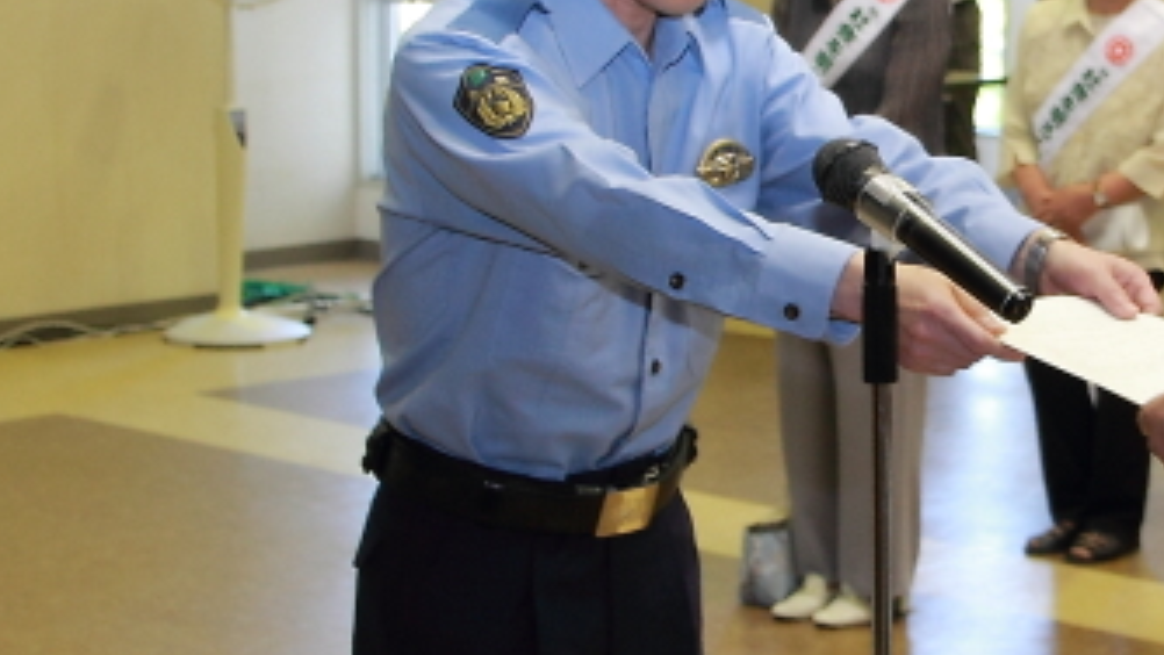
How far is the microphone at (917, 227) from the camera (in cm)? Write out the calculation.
Edges: (816, 154), (1033, 297)
Physical size across the view ≈ 19.3 cm
Size in the image = √((1033 - 816)² + (297 - 154)²) = 260 px
Focal length ≈ 2970 px
Depth = focal length · physical size / size in the image = 2970 · 19.3 / 260 = 220.5 cm
